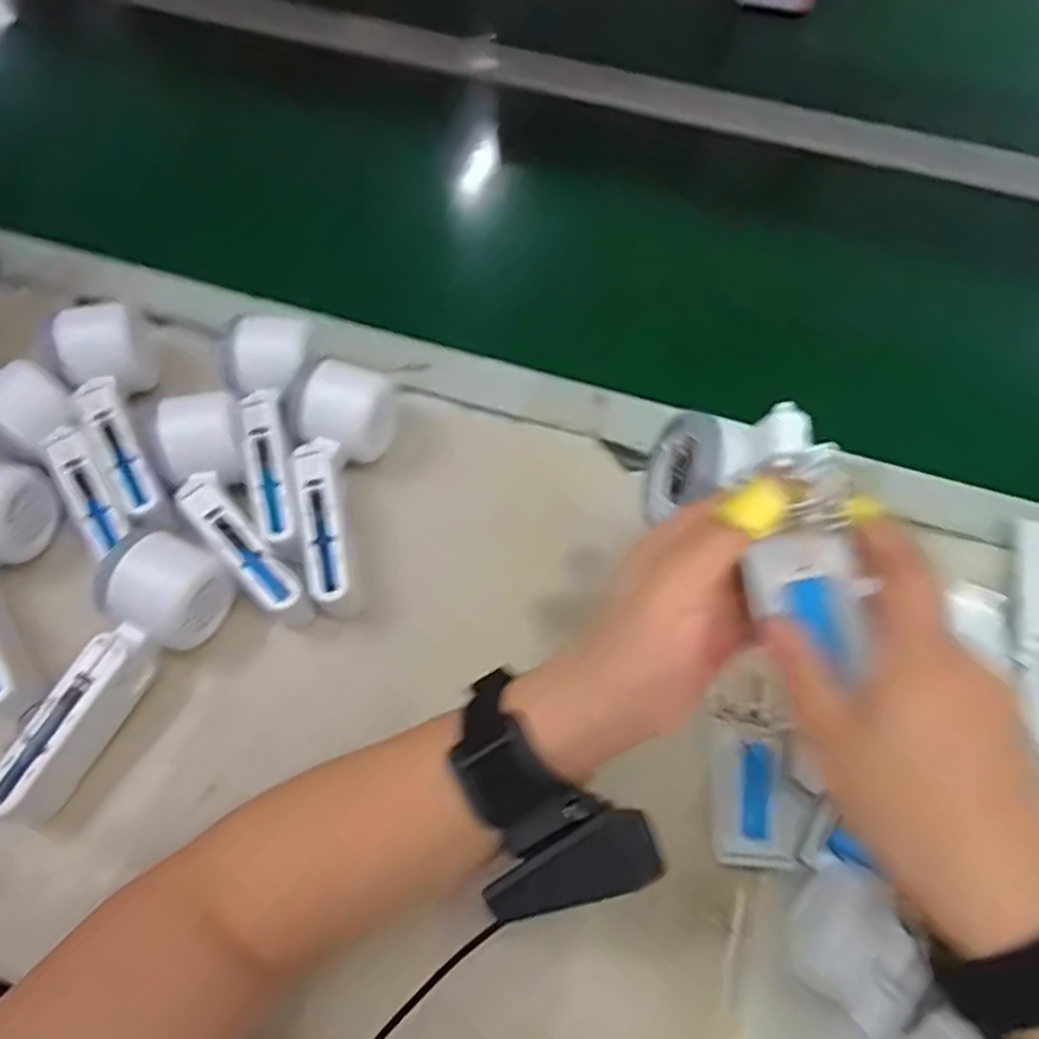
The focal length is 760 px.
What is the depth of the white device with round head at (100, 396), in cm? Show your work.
Edges: (76, 305), (159, 512)
True span ≈ 14.3 cm
Span in the image = √((159 - 76)² + (512 - 305)²) = 223 px
Distance = focal length · true span / span in the image = 760 · 14.3 / 223 = 48.7 cm
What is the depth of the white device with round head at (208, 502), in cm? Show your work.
Edges: (193, 394), (281, 622)
True span ≈ 15.0 cm
Span in the image = √((281 - 193)² + (622 - 394)²) = 244 px
Distance = focal length · true span / span in the image = 760 · 15.0 / 244 = 46.7 cm
